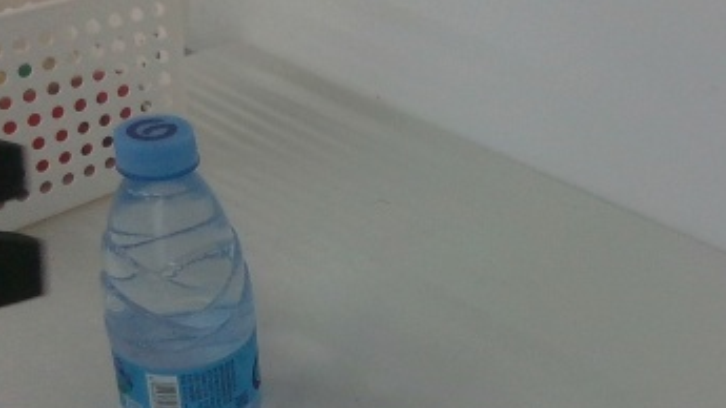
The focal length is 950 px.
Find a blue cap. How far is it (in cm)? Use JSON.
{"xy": [154, 137], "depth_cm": 39.0}
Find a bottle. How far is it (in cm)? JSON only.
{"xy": [173, 266], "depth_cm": 41.2}
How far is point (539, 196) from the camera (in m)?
0.692
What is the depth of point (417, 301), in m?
0.573
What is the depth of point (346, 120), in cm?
76.0
